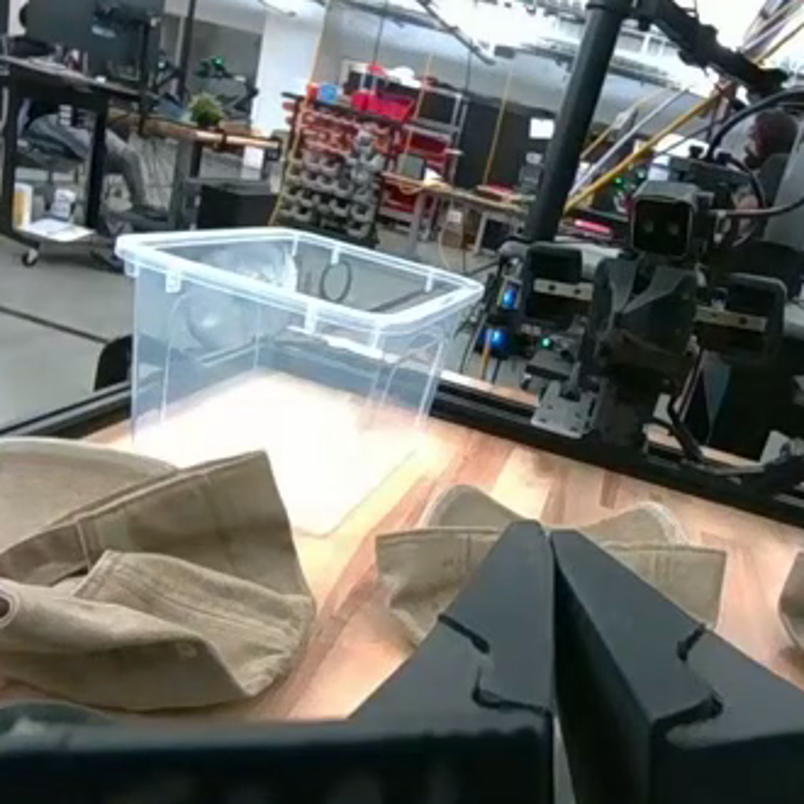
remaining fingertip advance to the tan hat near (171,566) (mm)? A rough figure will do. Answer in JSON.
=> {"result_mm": 199}
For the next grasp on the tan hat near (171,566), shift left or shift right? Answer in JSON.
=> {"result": "left"}
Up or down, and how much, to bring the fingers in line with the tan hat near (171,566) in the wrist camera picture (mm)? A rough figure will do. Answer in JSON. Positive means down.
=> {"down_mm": 117}
